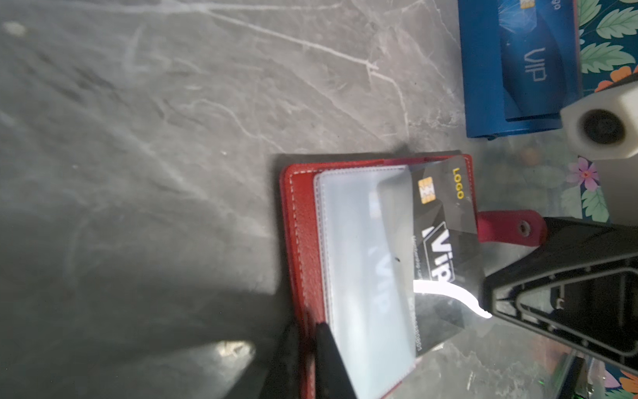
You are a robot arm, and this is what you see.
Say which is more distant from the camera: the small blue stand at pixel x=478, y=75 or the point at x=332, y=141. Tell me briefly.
My answer is the small blue stand at pixel x=478, y=75.
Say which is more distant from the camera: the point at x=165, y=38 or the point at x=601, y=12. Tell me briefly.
My answer is the point at x=601, y=12.
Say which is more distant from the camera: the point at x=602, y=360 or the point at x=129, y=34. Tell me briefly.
My answer is the point at x=602, y=360.
